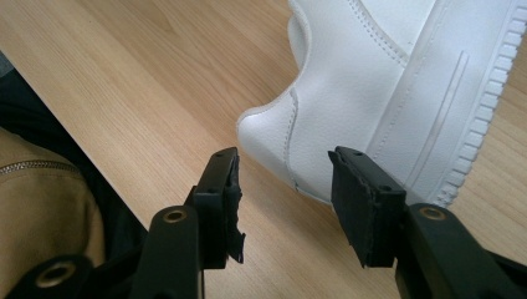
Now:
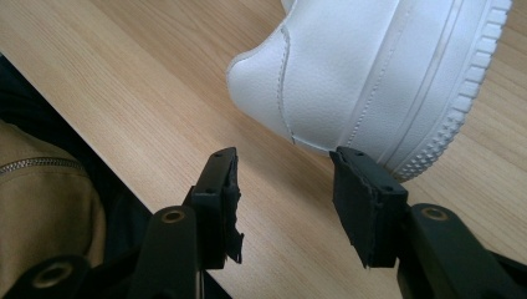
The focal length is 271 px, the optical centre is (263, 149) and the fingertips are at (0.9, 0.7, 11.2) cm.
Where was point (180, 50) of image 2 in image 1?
[192, 85]
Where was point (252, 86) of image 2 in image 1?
[261, 140]
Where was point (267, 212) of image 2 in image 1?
[269, 249]
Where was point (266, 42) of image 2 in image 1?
[275, 102]
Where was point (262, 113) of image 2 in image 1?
[269, 164]
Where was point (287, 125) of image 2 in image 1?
[292, 178]
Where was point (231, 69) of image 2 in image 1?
[241, 121]
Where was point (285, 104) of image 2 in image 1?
[290, 159]
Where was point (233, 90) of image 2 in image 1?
[242, 140]
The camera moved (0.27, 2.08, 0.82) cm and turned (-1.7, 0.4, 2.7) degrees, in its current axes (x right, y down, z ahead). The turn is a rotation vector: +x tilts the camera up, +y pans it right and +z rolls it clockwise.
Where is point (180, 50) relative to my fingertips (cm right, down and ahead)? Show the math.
Match in image 1: (192, 85)
Lens distortion: small
With the camera's turn undone = (192, 85) rotated by (1.7, -0.4, -2.7) degrees = (186, 80)
Shift in y = 80 - 50 = 30 px
Pixels from centre = 80 - 149 = -69 px
Depth = (focal length * move down - pixels from centre * move ahead) / shift = (271 * 2.08 - (-69) * 0.82) / 30 = (563.68 - (-56.58)) / 30 = 620.26 / 30 = 20.7 cm
Right of the camera = (x - centre x) * depth / focal length = (180 - 263) * 20.7 / 271 = -6.3 cm
Down from the camera = (y - centre y) * depth / focal length = (50 - 149) * 20.7 / 271 = -7.6 cm
From the fingertips = (right, down, depth) - fingertips = (-6.3, -7.6, 20.7) - (0.9, 0.7, 11.2) = (-7.2, -8.3, 9.5) cm
Between the fingers? no
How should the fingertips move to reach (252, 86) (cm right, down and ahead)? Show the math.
Match in image 1: (261, 140)
Lens distortion: small
With the camera's turn undone = (261, 140) rotated by (1.7, -0.4, -2.7) degrees = (258, 132)
Shift in y = 132 - 86 = 46 px
Pixels from centre = 132 - 149 = -17 px
Depth = (focal length * move down - pixels from centre * move ahead) / shift = (271 * 2.08 - (-17) * 0.82) / 46 = (563.68 - (-13.94)) / 46 = 577.62 / 46 = 12.6 cm
Right of the camera = (x - centre x) * depth / focal length = (252 - 263) * 12.6 / 271 = -0.5 cm
Down from the camera = (y - centre y) * depth / focal length = (86 - 149) * 12.6 / 271 = -2.9 cm
From the fingertips = (right, down, depth) - fingertips = (-0.5, -2.9, 12.6) - (0.9, 0.7, 11.2) = (-1.4, -3.6, 1.4) cm
Between the fingers? no
